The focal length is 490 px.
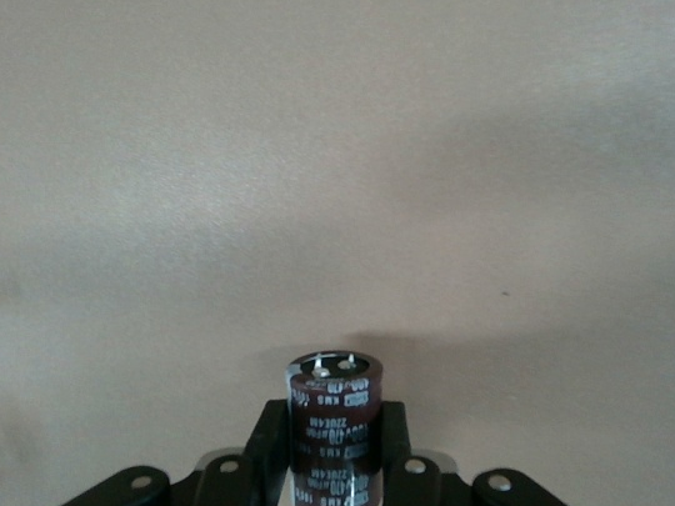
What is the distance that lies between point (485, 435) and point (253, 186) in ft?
0.418

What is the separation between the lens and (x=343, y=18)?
164 millimetres

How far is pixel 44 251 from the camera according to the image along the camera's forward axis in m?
0.201

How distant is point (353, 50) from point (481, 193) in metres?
0.065

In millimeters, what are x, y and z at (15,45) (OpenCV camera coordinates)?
(-120, -77, 188)

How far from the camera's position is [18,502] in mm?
226

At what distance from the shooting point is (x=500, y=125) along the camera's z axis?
6.29 inches

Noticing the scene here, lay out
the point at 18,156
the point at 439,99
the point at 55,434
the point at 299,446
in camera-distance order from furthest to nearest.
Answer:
1. the point at 55,434
2. the point at 18,156
3. the point at 439,99
4. the point at 299,446

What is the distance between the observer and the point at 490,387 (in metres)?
0.176

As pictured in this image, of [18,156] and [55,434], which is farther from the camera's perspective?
[55,434]

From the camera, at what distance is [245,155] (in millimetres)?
178

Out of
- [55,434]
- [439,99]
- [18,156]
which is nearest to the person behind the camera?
[439,99]

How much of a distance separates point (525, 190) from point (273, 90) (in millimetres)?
94

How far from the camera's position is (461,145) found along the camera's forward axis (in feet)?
0.535

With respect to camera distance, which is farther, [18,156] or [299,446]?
[18,156]

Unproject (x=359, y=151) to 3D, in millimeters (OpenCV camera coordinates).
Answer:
(8, -35, 170)

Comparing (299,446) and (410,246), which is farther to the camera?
(410,246)

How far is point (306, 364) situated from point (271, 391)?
49 millimetres

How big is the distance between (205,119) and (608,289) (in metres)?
0.155

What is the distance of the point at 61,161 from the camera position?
192 millimetres

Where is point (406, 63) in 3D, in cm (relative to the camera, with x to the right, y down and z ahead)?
(2.3, -6.4, 16.2)

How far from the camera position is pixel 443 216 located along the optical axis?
6.63 inches

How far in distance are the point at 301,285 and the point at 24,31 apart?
5.47 inches
